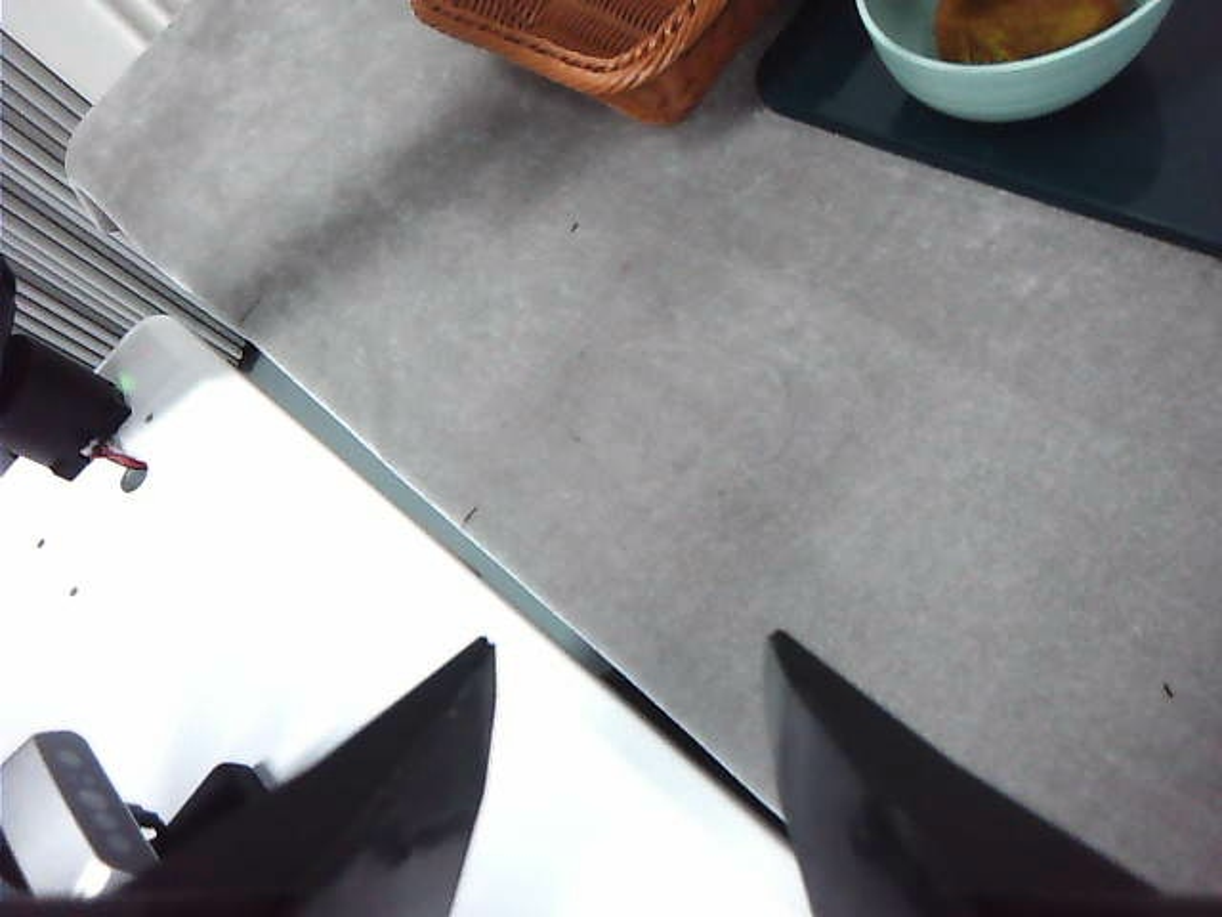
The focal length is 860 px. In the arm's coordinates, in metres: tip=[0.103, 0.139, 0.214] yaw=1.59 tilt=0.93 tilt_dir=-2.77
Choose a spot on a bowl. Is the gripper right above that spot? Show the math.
Bowl: pixel (1012, 79)
Spot straight below the gripper: (876, 805)
Offset right in the image ≈ 0.087 m
Offset up in the image ≈ 0.233 m
Image right, in the arm's axes = (cos(yaw), sin(yaw)) = (cos(1.59), sin(1.59)) = (-0.019, 1.000)
Image up, in the arm's axes = (-sin(yaw), cos(yaw)) = (-1.000, -0.019)
Move = offset right × image right + offset up × image up = 0.087 × (-0.019, 1.000) + 0.233 × (-1.000, -0.019) = (-0.235, 0.083) m
New position = tip + move = (0.103, 0.139) + (-0.235, 0.083) = (-0.132, 0.222) m
Length of the move = √((-0.235)² + 0.083²) = 0.249 m
Lined up (within 0.02 m)? 0.249 ≥ 0.02, so no
